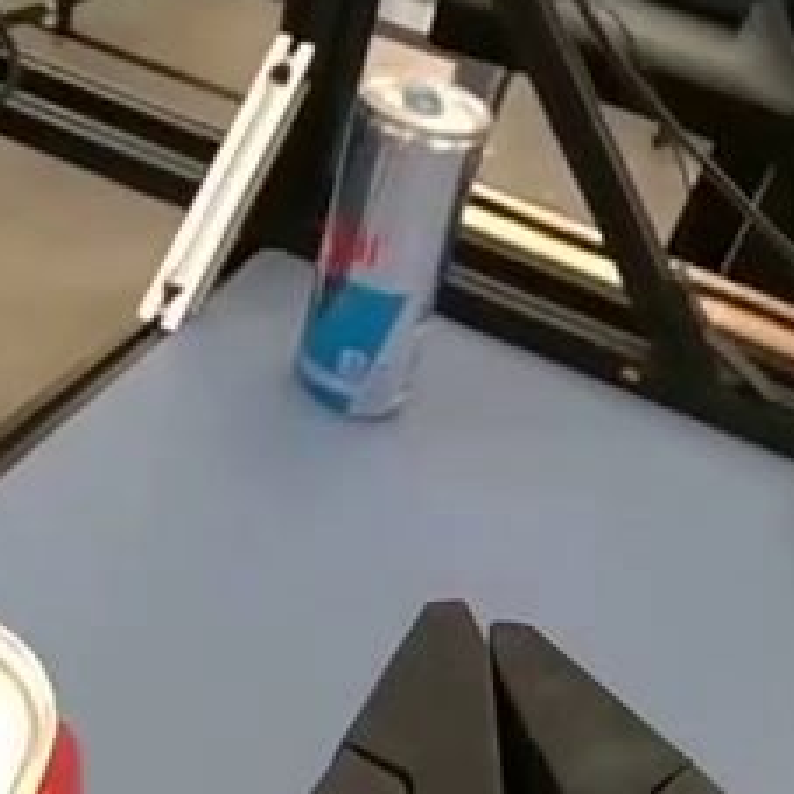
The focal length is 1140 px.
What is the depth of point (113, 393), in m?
0.466
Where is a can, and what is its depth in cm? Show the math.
Location: (414, 145)
Endpoints: (337, 407), (432, 82)
Apparent size = sqrt((432 - 337)^2 + (407 - 82)^2) = 339 px
True size: about 13.8 cm
Distance from the camera = focal length * true size / apparent size = 1140 * 13.8 / 339 = 46.4 cm
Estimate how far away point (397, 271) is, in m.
0.453
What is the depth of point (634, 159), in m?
0.923
